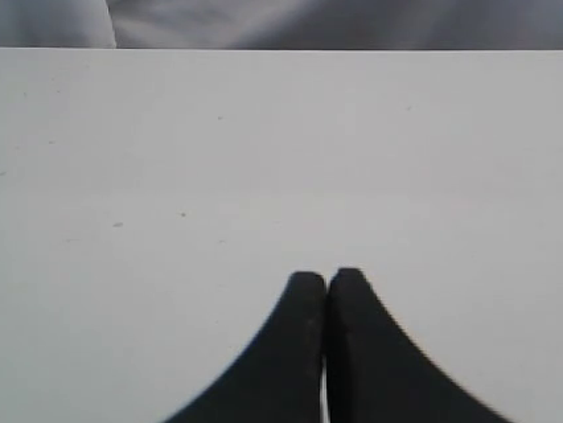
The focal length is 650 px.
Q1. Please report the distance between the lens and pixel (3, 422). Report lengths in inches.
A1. Around 12.6 inches.

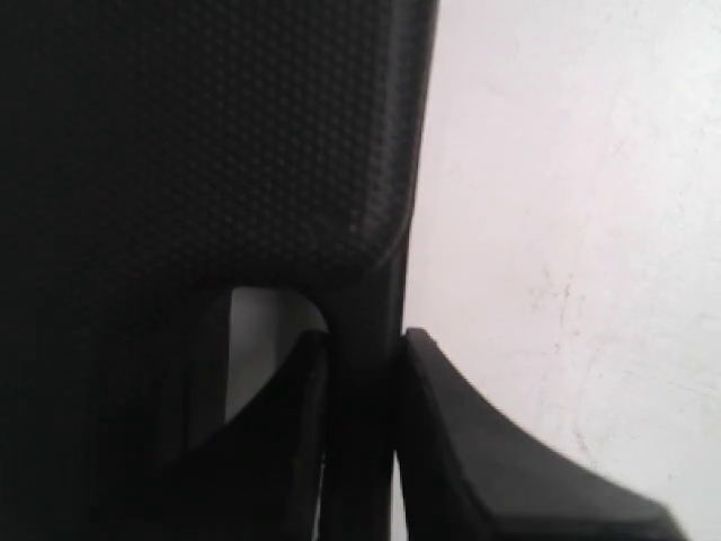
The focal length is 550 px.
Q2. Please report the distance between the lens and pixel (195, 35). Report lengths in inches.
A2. Around 3.0 inches.

